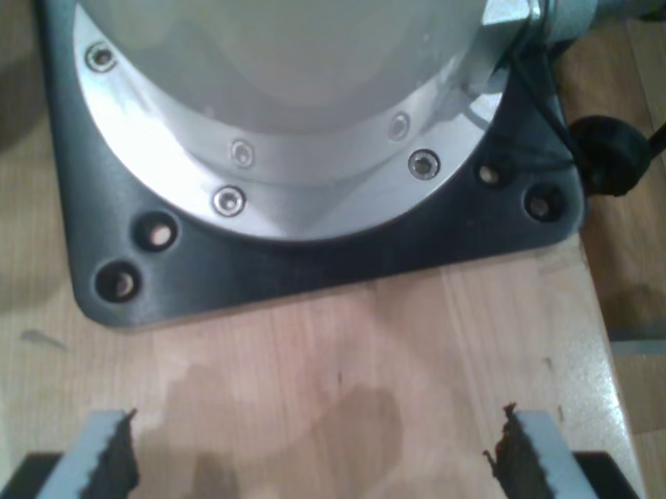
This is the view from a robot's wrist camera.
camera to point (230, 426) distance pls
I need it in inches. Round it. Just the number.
7
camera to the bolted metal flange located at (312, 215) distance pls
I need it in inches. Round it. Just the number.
7
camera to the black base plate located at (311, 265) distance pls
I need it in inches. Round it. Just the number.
7
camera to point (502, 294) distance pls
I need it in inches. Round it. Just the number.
7
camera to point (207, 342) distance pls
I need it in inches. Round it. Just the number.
7
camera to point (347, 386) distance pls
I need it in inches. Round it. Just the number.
7
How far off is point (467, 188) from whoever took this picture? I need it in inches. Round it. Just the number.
7
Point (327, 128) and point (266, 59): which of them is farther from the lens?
point (327, 128)
